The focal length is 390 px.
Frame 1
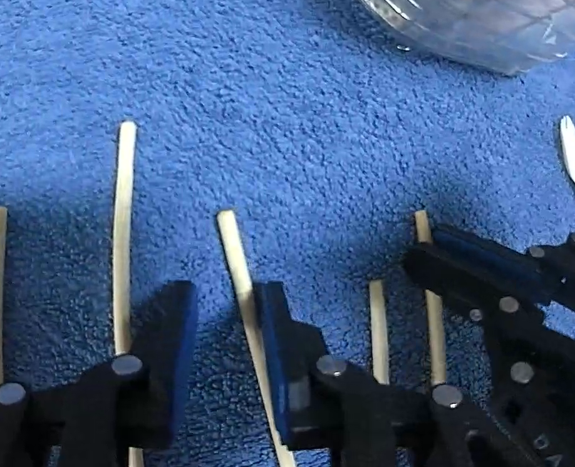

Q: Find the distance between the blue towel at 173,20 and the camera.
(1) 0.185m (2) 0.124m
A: (2) 0.124m
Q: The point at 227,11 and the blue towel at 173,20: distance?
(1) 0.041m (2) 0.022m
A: (2) 0.022m
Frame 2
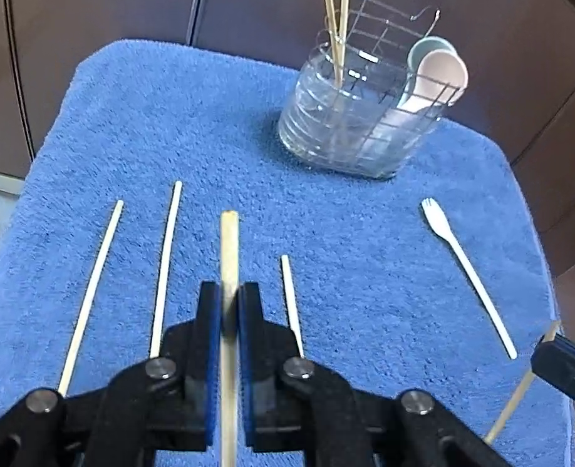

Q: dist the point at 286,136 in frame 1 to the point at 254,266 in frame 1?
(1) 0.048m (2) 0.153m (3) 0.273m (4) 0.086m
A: (1) 0.048m
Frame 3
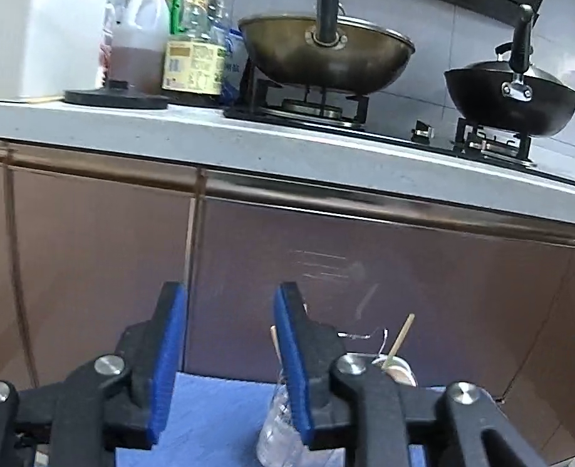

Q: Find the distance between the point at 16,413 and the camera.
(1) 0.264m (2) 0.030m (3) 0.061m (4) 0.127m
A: (3) 0.061m
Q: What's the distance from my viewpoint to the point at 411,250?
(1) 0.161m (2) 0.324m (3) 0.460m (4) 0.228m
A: (3) 0.460m
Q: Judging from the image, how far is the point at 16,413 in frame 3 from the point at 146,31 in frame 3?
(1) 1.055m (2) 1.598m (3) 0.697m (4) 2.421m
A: (3) 0.697m
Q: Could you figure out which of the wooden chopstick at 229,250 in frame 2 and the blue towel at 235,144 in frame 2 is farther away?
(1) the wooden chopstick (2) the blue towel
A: (2) the blue towel
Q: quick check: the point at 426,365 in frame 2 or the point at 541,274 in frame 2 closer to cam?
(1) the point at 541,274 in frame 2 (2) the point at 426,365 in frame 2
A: (2) the point at 426,365 in frame 2
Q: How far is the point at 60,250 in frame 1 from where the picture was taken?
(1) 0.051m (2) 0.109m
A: (2) 0.109m
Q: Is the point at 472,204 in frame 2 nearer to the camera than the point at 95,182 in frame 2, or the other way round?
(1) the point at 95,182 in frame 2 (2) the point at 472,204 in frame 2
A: (1) the point at 95,182 in frame 2
